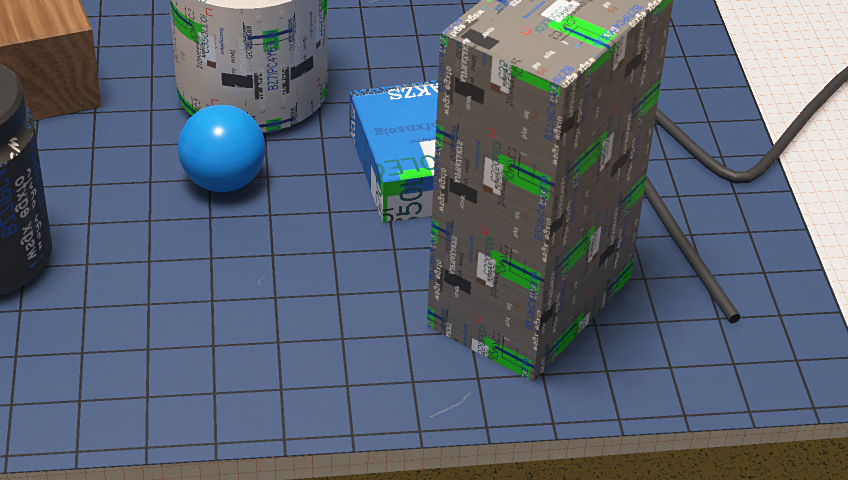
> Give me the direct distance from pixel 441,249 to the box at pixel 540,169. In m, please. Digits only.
0.082
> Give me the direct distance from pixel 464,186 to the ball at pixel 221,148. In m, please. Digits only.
0.156
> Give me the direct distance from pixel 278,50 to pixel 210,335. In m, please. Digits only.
0.156
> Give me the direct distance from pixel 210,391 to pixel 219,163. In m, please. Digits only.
0.126
